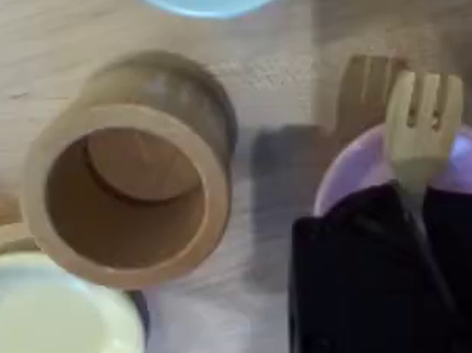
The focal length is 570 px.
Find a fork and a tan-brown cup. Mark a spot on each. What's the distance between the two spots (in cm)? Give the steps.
Fork: at (427, 96), depth ≈ 19.0 cm
Tan-brown cup: at (126, 163), depth ≈ 20.6 cm
Offset across the image ≈ 10.7 cm
Depth offset = 20.6 − 19.0 = 1.6 cm
Total distance = √(offset across the image² + depth offset²) = √(10.7² + 1.6²) = 10.8 cm
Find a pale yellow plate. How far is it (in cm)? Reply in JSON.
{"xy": [39, 339], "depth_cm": 23.2}
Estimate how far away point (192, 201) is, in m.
0.196
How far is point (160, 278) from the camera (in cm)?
17.0
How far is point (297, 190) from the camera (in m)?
0.227
